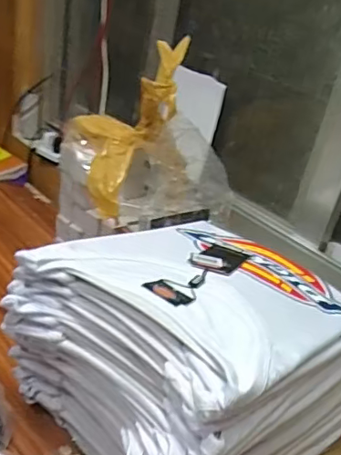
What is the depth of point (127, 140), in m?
0.66
